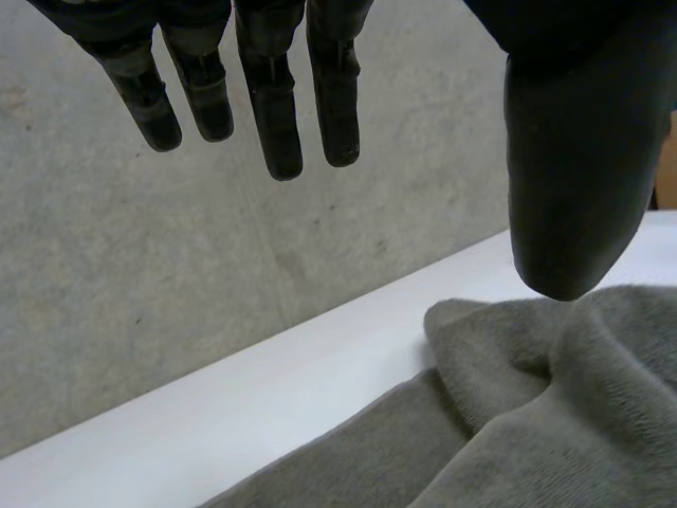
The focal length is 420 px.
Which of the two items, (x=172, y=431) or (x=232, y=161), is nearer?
(x=172, y=431)

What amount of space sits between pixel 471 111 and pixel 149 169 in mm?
651

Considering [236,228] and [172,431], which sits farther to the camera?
[236,228]

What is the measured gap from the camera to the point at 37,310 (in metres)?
0.517

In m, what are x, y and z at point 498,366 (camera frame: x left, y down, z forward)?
(-0.131, 0.090, 0.340)

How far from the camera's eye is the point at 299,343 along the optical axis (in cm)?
61.2

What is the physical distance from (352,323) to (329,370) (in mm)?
150

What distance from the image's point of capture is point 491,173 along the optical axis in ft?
3.005

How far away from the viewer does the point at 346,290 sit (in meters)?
0.740

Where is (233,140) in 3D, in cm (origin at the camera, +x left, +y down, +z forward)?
(16.2, -17.9, 63.2)

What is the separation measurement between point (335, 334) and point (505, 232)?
0.521 m

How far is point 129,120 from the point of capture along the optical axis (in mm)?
560

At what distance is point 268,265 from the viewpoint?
2.187 ft

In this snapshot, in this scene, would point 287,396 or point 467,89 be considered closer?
point 287,396

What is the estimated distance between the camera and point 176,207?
59.4cm

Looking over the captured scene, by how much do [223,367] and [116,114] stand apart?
1.239 ft

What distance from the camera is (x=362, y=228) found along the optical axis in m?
0.753

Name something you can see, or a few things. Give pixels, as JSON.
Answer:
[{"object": "towel", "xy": [550, 423]}]
